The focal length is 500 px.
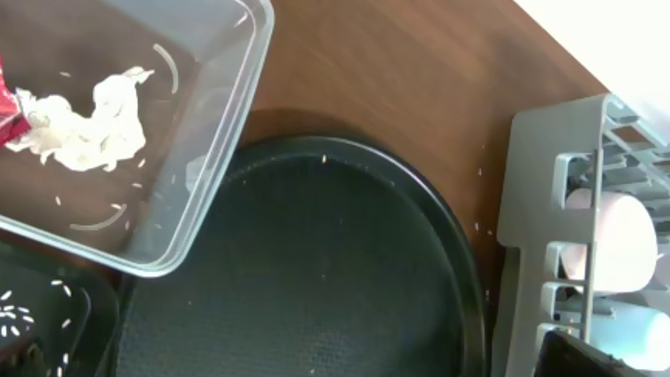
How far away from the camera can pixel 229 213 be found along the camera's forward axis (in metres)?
0.377

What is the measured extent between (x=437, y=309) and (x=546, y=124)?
240 millimetres

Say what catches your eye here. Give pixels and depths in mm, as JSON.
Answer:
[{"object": "white tissue", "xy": [87, 129], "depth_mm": 303}]

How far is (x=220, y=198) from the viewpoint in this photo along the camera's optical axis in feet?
1.226

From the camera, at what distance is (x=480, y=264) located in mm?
536

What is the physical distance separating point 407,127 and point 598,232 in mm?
213

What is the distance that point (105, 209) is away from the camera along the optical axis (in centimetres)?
32.5

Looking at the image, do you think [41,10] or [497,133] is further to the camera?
[497,133]

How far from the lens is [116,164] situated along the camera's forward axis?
331 millimetres

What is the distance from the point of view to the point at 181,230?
264 mm

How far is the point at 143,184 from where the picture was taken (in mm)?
342

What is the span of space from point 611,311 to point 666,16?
0.351 metres

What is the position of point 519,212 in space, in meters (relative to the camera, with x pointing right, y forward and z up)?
(0.193, 0.547, -0.025)

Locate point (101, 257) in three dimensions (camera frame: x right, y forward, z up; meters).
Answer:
(-0.114, 0.237, -0.034)

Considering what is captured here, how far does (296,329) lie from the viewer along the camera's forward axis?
399mm

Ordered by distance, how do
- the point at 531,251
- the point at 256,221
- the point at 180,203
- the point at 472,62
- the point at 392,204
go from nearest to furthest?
1. the point at 180,203
2. the point at 256,221
3. the point at 392,204
4. the point at 531,251
5. the point at 472,62

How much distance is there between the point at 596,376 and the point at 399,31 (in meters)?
0.473

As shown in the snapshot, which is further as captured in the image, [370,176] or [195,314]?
[370,176]
